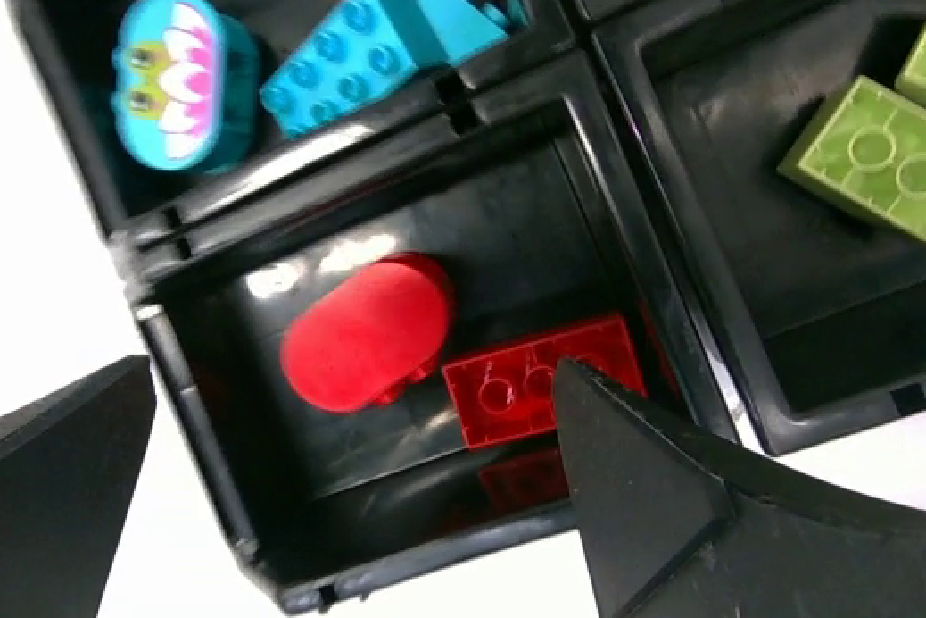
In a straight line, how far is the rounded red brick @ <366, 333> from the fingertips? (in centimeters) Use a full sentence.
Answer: The rounded red brick @ <366, 333> is located 9.2 centimeters from the end effector's fingertips.
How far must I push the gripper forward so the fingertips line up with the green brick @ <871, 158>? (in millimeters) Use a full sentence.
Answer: The green brick @ <871, 158> lies ahead of the gripper tips, along the gripper axis, by 86 millimeters.
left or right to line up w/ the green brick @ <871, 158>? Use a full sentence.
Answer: The side of the gripper that the green brick @ <871, 158> is on is the right.
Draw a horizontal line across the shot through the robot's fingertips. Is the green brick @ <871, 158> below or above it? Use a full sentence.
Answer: In the shot, the green brick @ <871, 158> is above the robot's fingertips.
